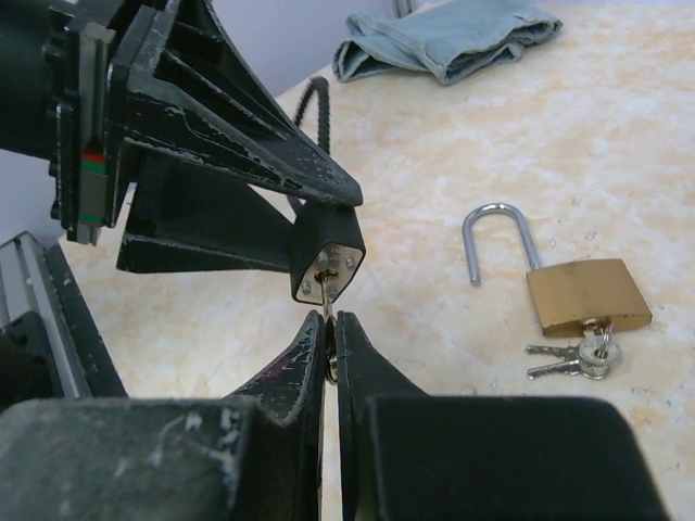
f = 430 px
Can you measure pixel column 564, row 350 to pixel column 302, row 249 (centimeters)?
17.5 centimeters
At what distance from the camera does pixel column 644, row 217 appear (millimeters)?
292 millimeters
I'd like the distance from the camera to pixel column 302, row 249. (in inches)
6.0 inches
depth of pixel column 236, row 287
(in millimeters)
367 millimeters
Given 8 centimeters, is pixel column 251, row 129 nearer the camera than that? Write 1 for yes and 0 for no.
0
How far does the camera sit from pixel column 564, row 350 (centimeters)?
24.2 centimeters
